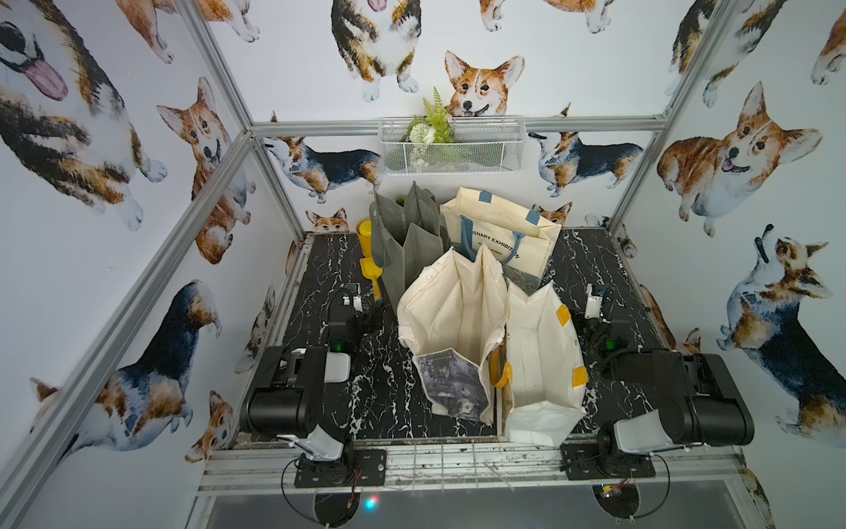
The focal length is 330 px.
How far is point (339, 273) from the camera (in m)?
1.124
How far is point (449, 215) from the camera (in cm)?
98.2
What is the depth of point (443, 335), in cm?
90.9
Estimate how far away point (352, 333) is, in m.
0.764
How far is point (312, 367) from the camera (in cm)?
50.4
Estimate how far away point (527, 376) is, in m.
0.876
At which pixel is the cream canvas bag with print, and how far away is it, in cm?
(453, 311), 93.1 cm
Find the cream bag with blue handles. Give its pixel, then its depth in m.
(522, 239), 0.904 m
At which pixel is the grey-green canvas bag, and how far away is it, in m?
(409, 232), 0.852 m
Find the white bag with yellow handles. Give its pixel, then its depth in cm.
(541, 369), 89.3 cm
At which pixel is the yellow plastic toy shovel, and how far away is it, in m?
(372, 270), 1.123 m
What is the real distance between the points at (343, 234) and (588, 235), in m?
0.922
